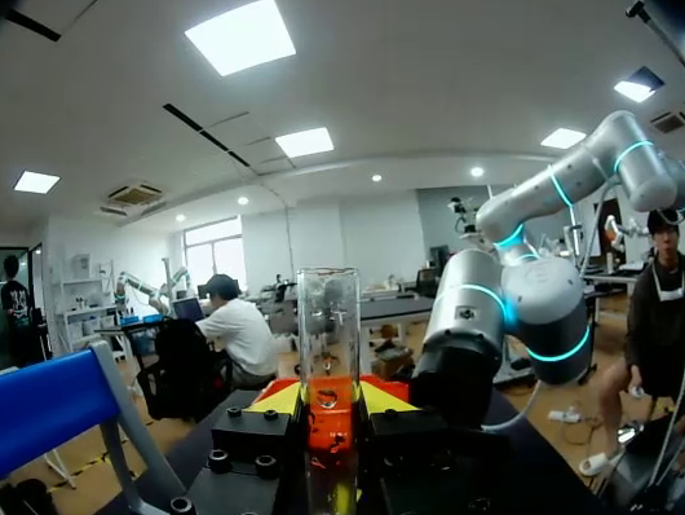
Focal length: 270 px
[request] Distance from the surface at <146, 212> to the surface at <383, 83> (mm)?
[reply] The surface at <383, 83> and the surface at <146, 212> are 4154 mm apart.
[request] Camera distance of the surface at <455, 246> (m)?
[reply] The surface at <455, 246> appears at a camera distance of 5.230 m.
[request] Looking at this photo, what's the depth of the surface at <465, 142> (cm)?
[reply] From the viewpoint of this photo, the surface at <465, 142> is 341.0 cm away.
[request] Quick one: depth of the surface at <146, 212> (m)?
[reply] From the lens, the surface at <146, 212> is about 3.814 m away.
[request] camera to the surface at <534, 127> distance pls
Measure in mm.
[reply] The camera sees the surface at <534, 127> at a depth of 2688 mm.
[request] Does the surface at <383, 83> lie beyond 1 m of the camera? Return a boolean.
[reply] True
